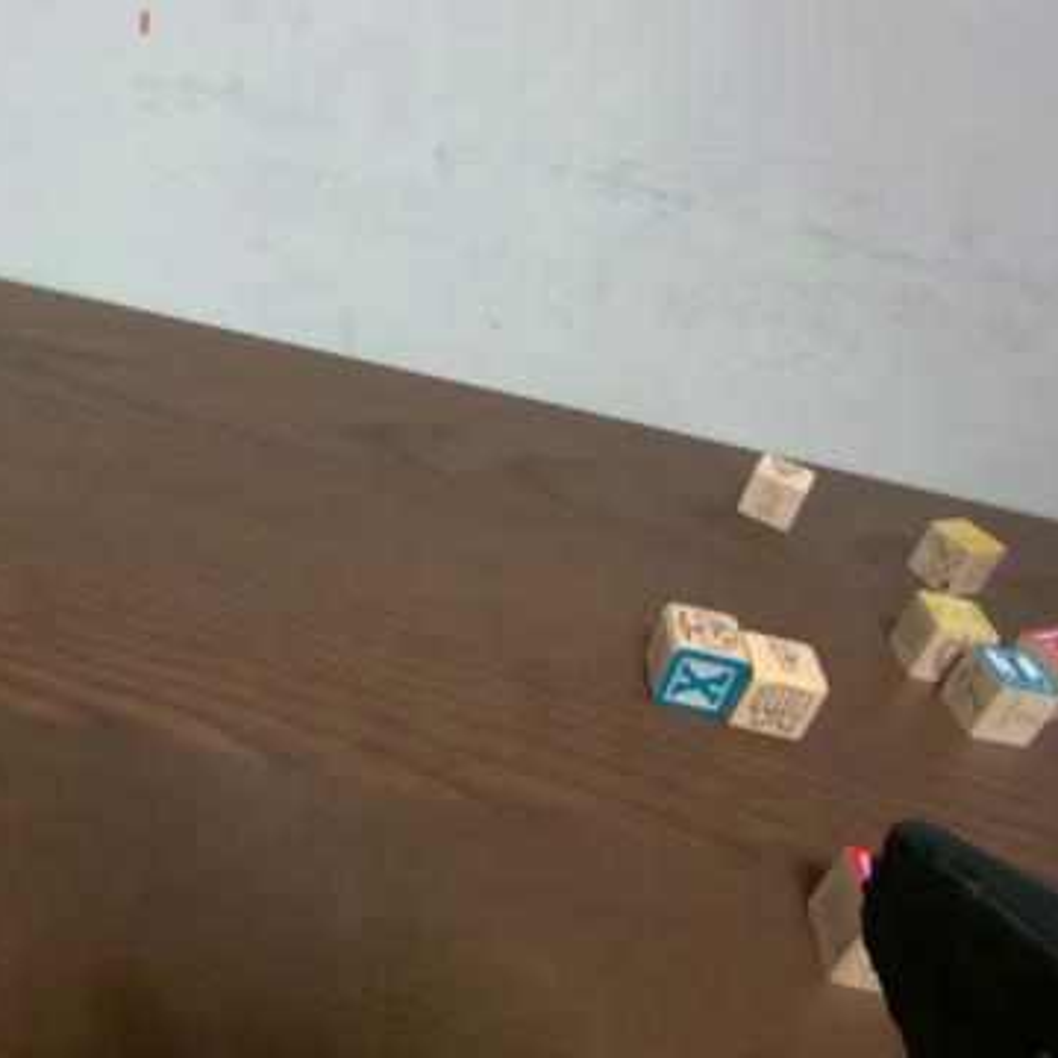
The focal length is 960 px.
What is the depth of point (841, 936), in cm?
29.4
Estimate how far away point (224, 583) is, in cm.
39.3
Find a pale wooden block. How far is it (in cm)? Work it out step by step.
Pixel: (783, 695)
Edge pixels: (772, 732), (790, 642)
Size in the image = √((790 - 772)² + (732 - 642)²) = 92 px
True size ≈ 3.6 cm
Depth = focal length × true size / size in the image = 960 × 3.6 / 92 = 37.6 cm
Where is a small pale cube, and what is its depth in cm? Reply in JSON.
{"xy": [959, 553], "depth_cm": 50.4}
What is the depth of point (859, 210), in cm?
54.3
